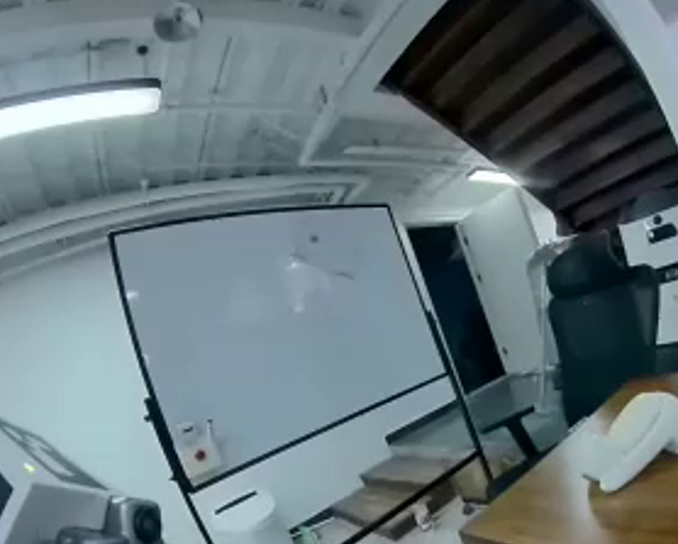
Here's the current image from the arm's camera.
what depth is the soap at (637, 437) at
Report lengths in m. 0.289 metres
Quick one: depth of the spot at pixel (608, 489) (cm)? 28.0 centimetres
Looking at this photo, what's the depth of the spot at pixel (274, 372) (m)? 1.296 metres
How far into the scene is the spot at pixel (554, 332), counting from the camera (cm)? 118.7 centimetres
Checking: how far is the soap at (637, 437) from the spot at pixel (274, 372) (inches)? 45.8 inches
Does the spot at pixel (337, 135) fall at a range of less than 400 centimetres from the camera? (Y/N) Y
